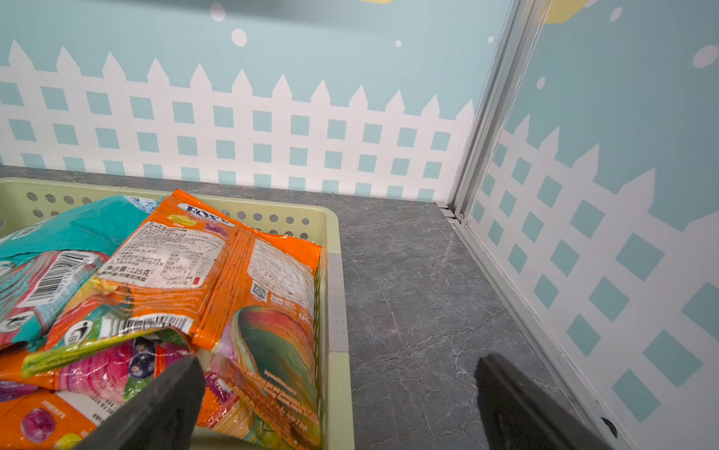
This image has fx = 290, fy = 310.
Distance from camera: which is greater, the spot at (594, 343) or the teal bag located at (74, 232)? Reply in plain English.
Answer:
Depth comparison of the spot at (594, 343) and the teal bag located at (74, 232): the farther is the spot at (594, 343).
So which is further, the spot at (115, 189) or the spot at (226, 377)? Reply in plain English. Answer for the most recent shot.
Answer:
Between the spot at (115, 189) and the spot at (226, 377), the greater distance from the camera belongs to the spot at (115, 189).
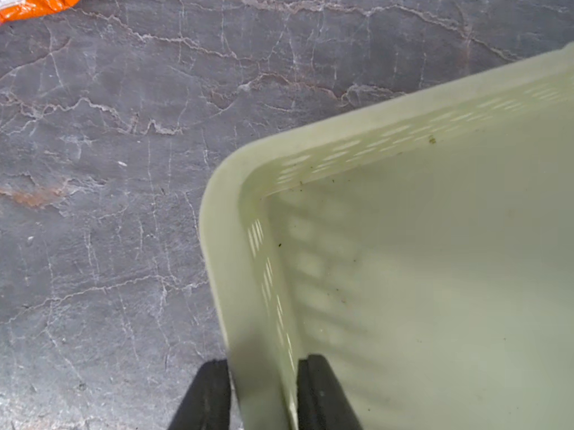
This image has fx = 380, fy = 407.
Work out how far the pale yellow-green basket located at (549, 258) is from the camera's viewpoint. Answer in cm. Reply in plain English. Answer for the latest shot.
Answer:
The pale yellow-green basket located at (549, 258) is at a depth of 18.4 cm.
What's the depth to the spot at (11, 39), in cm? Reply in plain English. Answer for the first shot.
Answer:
The distance from the camera to the spot at (11, 39) is 35.9 cm.
